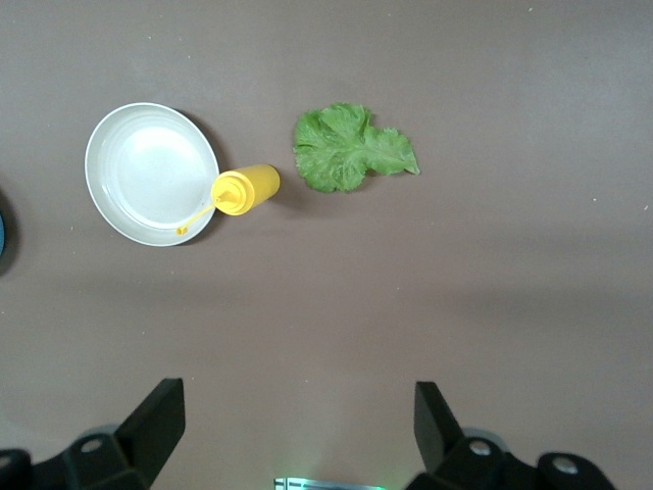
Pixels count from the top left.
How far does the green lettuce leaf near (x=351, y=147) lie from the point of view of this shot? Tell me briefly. Looks like 0.517 m.
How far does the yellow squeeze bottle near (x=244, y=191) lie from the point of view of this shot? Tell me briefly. Looks like 0.412 m.
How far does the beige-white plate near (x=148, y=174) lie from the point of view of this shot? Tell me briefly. Looks like 0.566 m.
